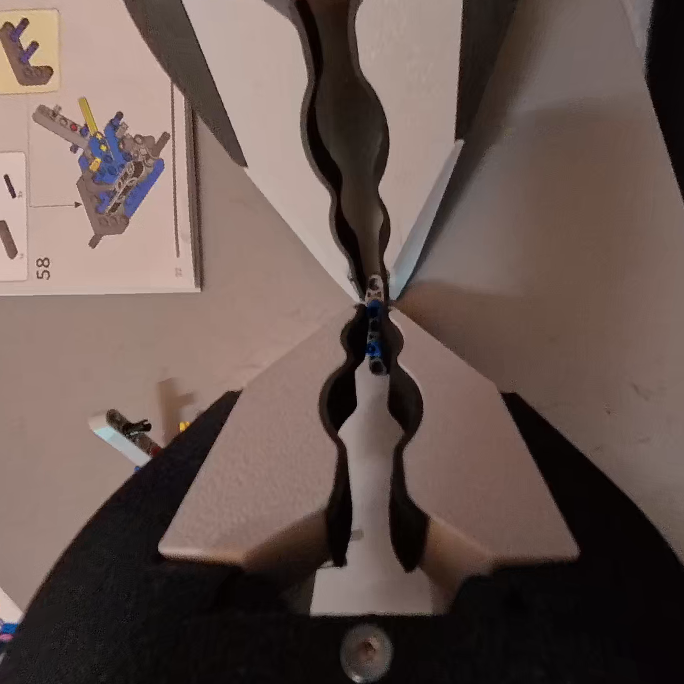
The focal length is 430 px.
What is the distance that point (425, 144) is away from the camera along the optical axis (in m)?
0.120

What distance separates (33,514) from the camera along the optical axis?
210 mm

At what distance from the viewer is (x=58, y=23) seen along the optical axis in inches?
7.71

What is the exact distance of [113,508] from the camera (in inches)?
2.86

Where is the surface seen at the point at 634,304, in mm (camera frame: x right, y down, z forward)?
(110, -13, 154)

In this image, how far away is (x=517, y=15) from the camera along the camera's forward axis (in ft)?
0.523

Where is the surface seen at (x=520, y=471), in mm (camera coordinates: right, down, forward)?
(33, 24, 75)

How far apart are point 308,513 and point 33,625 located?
38mm

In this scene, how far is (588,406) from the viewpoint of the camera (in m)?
0.158

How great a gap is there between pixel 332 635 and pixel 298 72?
119 mm

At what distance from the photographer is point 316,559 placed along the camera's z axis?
7.1 centimetres

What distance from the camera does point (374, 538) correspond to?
0.581 feet

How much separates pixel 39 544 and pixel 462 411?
0.728 ft

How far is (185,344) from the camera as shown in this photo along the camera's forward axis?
19.2cm

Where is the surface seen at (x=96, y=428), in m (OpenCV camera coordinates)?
(-0.089, 0.033, 0.165)
